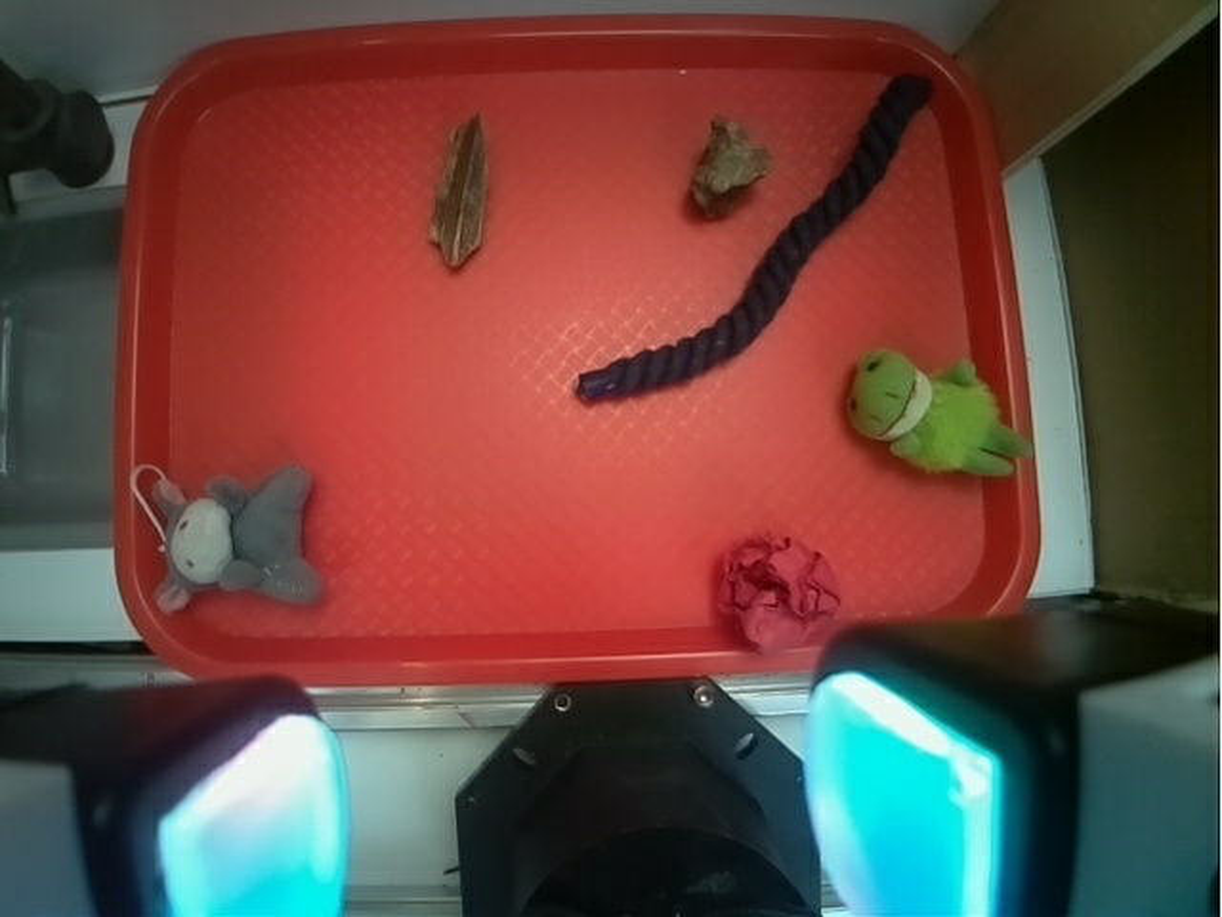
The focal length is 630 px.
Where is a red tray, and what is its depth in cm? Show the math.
Pixel: (382, 383)
Edges: (118, 360), (1019, 339)
Size in pixels = sqrt((1019 - 118)^2 + (360 - 339)^2) = 901 px
Real size ≈ 40.0 cm
Distance from the camera = focal length * real size / size in pixels = 630 * 40.0 / 901 = 28.0 cm
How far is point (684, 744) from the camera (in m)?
0.250
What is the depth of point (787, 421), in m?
0.283
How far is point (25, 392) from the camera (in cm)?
27.7
